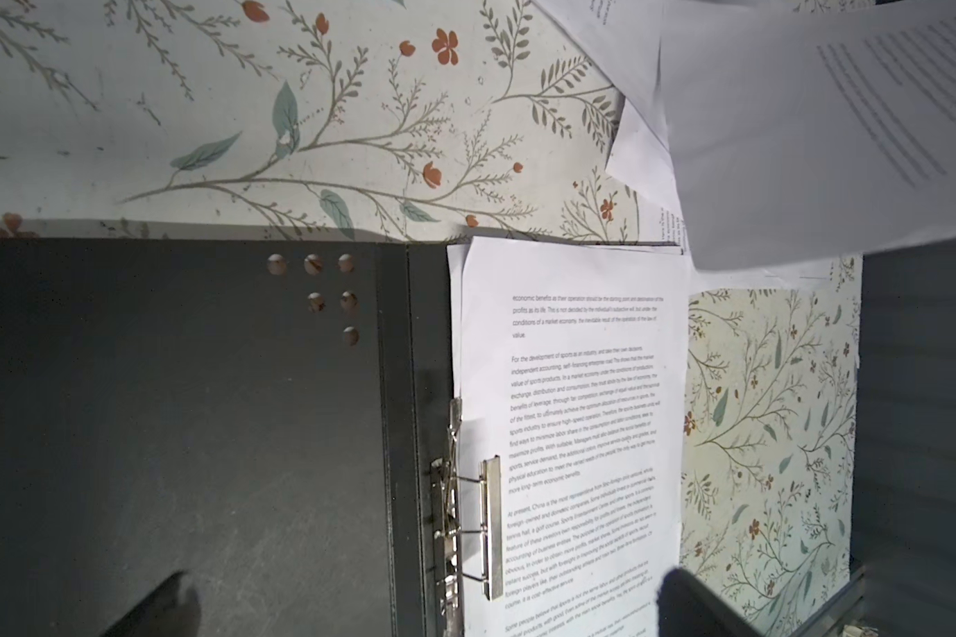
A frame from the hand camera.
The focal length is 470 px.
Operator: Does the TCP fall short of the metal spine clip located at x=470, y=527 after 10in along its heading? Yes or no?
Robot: no
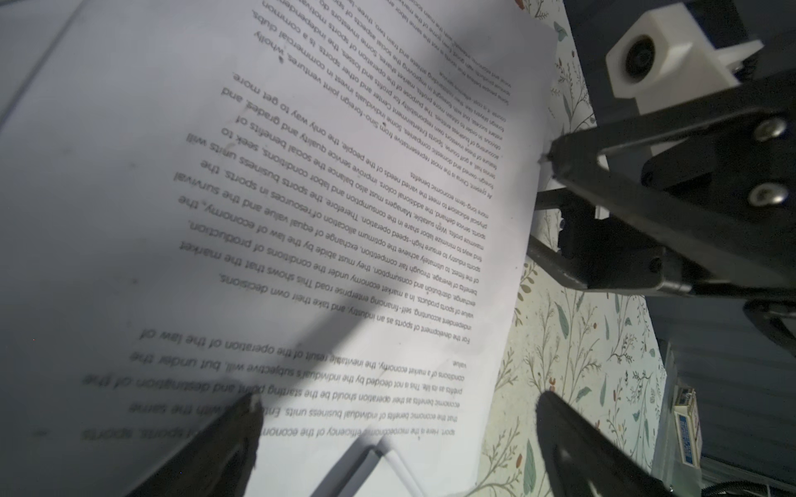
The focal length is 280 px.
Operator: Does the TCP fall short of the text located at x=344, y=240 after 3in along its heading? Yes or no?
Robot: no
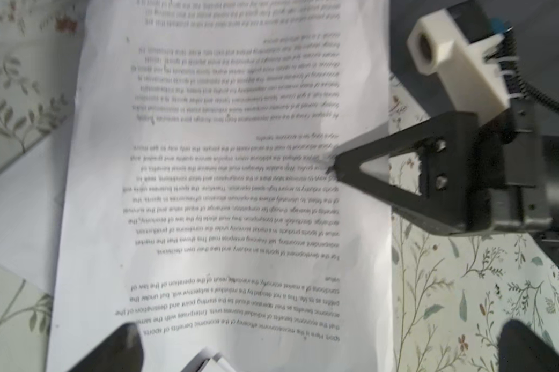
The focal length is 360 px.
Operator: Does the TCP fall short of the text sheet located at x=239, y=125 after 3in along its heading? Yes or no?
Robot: yes
